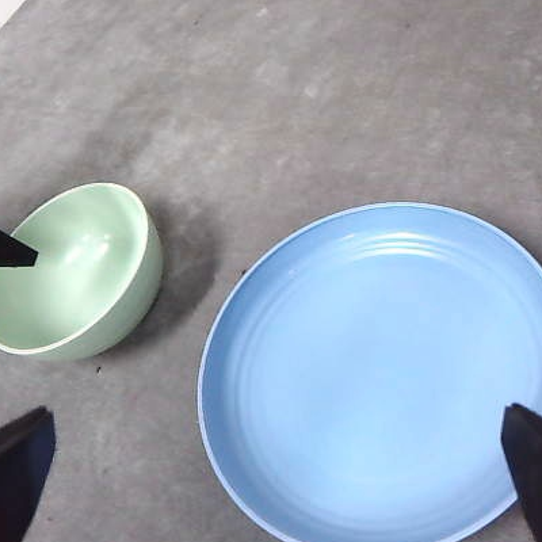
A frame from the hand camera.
Prompt: Is the blue plate at (370, 351) within a 10 centimeters straight-line reach from the fingertips of the gripper?
Response: no

Prompt: Which way along the left-right axis of the frame is the hand from the green bowl at (64, 308)?
Response: right

